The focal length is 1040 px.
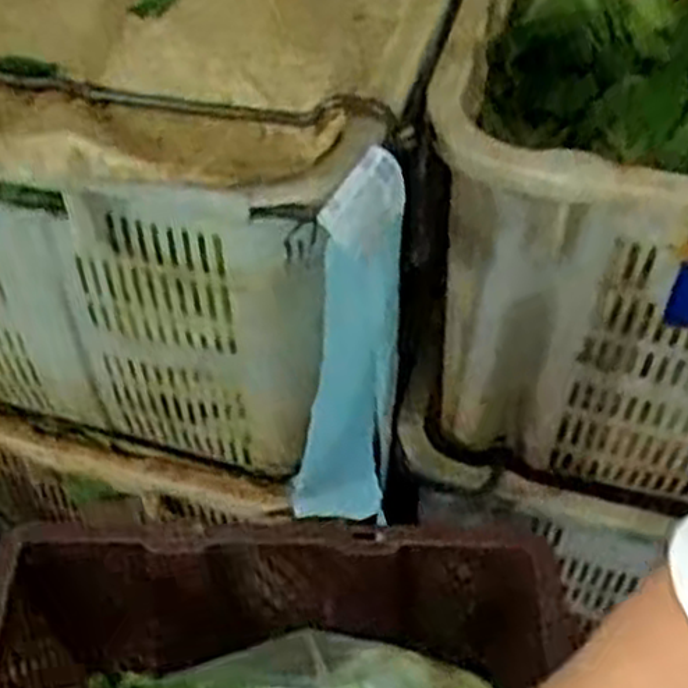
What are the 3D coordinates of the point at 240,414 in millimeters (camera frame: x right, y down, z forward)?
(-86, 58, 847)

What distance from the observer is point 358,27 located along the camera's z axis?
0.773 m

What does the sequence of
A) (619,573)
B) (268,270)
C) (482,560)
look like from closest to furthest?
(482,560)
(268,270)
(619,573)

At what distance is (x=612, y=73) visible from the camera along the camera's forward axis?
94.8 centimetres

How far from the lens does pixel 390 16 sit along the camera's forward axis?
2.606ft

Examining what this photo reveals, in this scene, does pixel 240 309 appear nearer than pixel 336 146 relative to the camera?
No

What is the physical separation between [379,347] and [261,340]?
0.308 feet

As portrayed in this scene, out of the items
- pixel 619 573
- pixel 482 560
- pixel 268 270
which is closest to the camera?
pixel 482 560

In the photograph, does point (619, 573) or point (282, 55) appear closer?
point (282, 55)

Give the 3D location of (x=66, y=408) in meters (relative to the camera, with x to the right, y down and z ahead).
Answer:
(-0.248, 0.058, 0.909)

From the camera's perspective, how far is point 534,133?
867 mm

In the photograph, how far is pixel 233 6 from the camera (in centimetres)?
75.3

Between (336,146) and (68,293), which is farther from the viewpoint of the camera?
(68,293)

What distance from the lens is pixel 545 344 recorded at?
2.697ft

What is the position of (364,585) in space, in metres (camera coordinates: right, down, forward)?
(0.013, 0.153, 0.650)

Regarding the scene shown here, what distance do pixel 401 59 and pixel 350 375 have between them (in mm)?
222

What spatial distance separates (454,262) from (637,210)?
150 millimetres

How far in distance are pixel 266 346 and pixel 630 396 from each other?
0.285m

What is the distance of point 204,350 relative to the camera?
788 millimetres

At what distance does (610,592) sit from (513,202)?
18.52 inches

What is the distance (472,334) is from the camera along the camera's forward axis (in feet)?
2.752

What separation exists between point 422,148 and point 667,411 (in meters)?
0.287

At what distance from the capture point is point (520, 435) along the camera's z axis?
2.973ft
